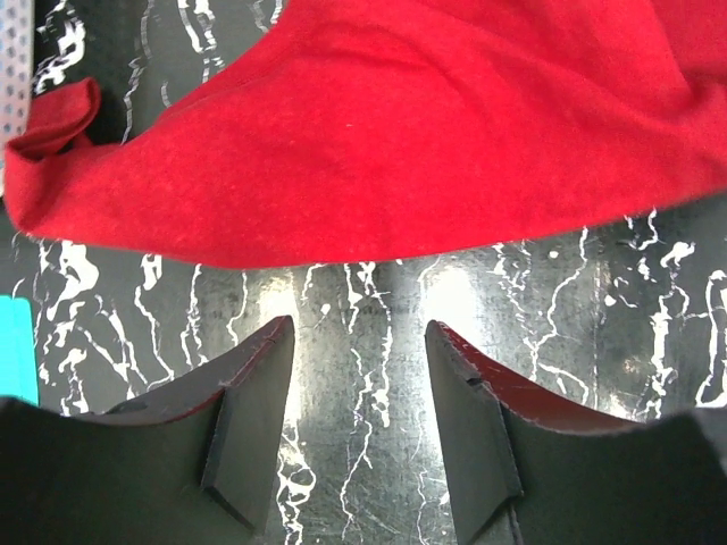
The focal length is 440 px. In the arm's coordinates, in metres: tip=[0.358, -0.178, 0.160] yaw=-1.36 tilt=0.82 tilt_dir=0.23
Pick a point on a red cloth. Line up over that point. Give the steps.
Red cloth: pixel (384, 130)
Where the gripper would land: (366, 296)
Error right in the picture ≈ 0.010 m
Error up in the picture ≈ 0.101 m
Picture right, in the arm's axes = (cos(yaw), sin(yaw)) = (cos(-1.36), sin(-1.36)) = (0.209, -0.978)
Picture up, in the arm's axes = (-sin(yaw), cos(yaw)) = (0.978, 0.209)
Move = error right * picture right + error up * picture up = 0.010 * (0.209, -0.978) + 0.101 * (0.978, 0.209) = (0.101, 0.011) m
Goal = tip + move = (0.358, -0.178) + (0.101, 0.011) = (0.459, -0.167) m
Length of the move = sqrt(0.101^2 + 0.011^2) = 0.102 m
Lined up before the move (within 0.02 m)? 0.102 >= 0.02, so no
